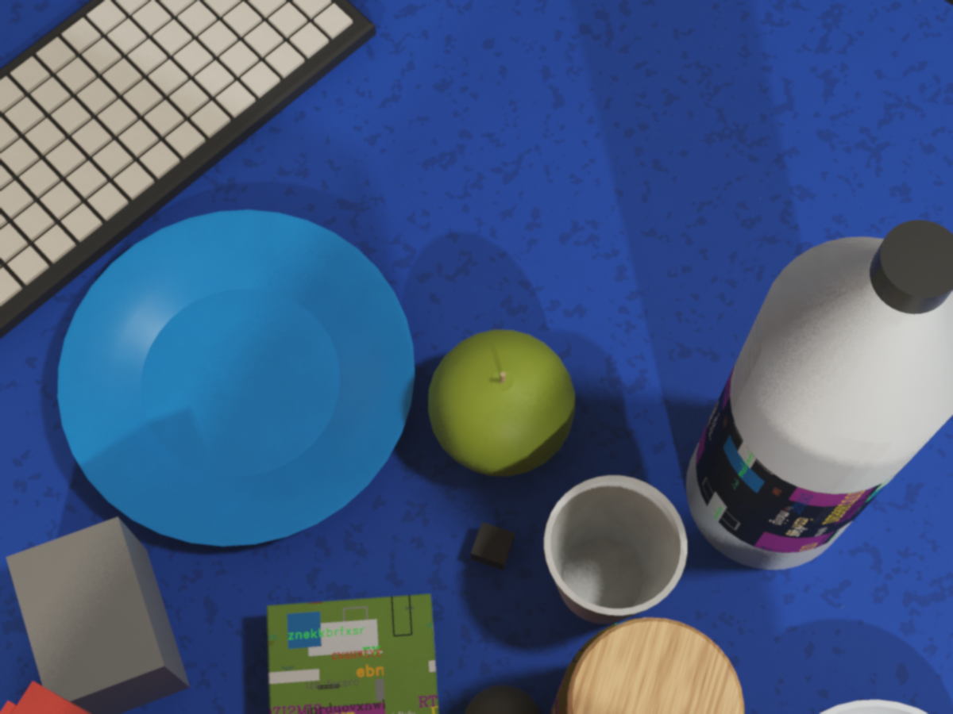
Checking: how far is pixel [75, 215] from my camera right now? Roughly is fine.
880 mm.
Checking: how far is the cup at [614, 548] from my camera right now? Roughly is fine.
828 mm.
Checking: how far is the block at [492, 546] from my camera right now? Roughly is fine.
818 mm.
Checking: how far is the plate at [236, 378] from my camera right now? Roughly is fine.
861 mm.
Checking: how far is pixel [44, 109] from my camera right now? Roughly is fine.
907 mm.
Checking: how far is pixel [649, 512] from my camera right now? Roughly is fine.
779 mm.
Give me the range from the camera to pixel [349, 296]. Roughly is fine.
869 mm.
